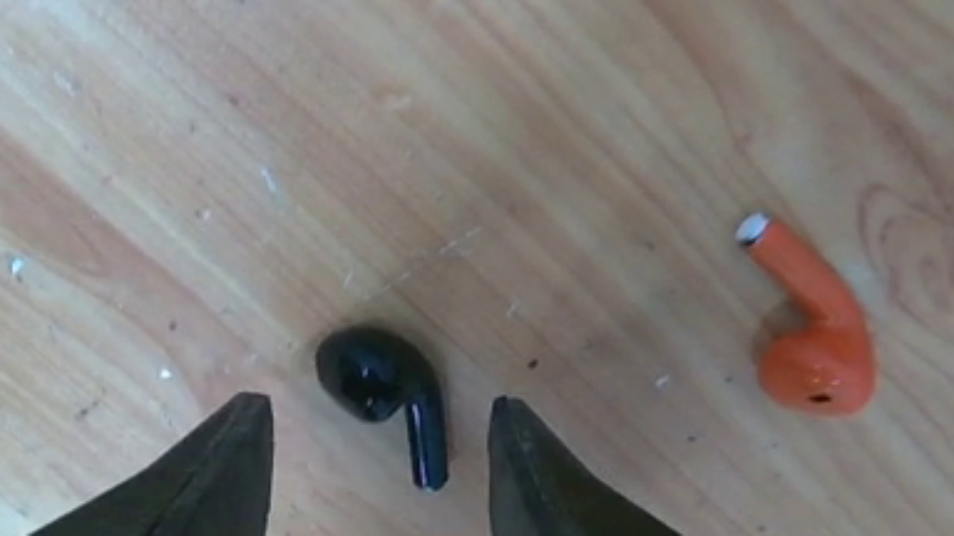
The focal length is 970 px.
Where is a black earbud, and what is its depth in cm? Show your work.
Pixel: (373, 370)
Endpoints: (375, 420), (431, 367)
Apparent size = sqrt((431 - 375)**2 + (420 - 367)**2) = 77 px
Physical size ~ 1.2 cm
Depth = focal length * physical size / apparent size = 970 * 1.2 / 77 = 15.1 cm
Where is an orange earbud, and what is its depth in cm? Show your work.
Pixel: (816, 370)
Endpoints: (794, 233), (824, 414)
Apparent size = sqrt((824 - 794)**2 + (414 - 233)**2) = 183 px
Physical size ~ 2.7 cm
Depth = focal length * physical size / apparent size = 970 * 2.7 / 183 = 14.3 cm
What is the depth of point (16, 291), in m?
0.159
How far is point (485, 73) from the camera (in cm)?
13.4
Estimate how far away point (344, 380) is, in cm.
15.1
